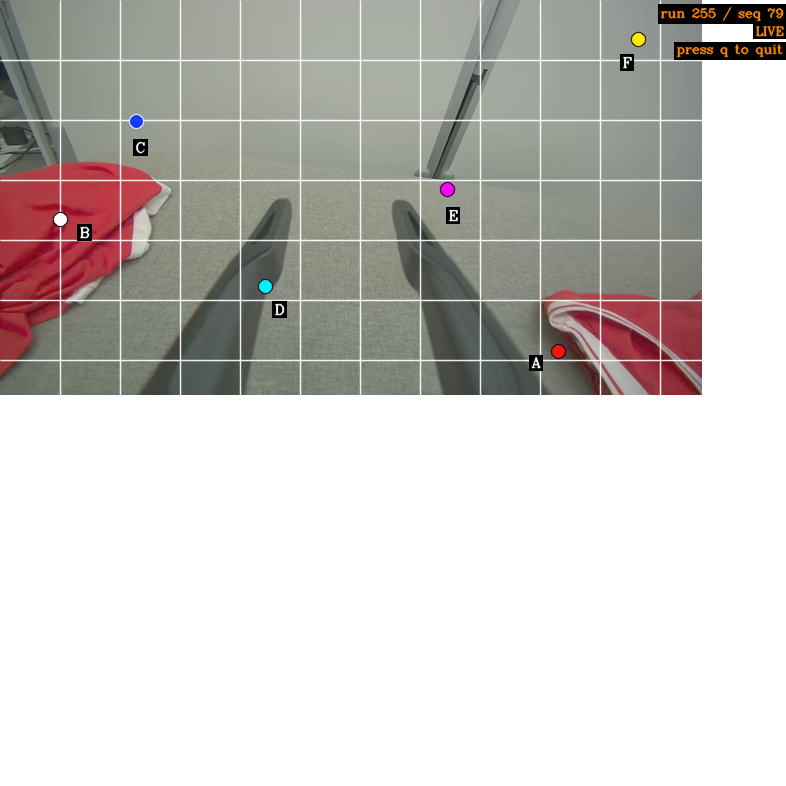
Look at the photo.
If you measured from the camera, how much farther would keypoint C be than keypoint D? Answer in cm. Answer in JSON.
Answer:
{"result_cm": 56.8}
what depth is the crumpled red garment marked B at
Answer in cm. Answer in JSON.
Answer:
{"result_cm": 21.2}
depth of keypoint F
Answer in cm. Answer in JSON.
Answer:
{"result_cm": 53.8}
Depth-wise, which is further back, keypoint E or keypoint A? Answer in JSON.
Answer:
{"result": "keypoint E"}
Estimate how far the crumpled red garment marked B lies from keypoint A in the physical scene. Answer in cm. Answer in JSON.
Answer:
{"result_cm": 41.4}
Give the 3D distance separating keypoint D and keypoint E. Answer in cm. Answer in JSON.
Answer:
{"result_cm": 36.4}
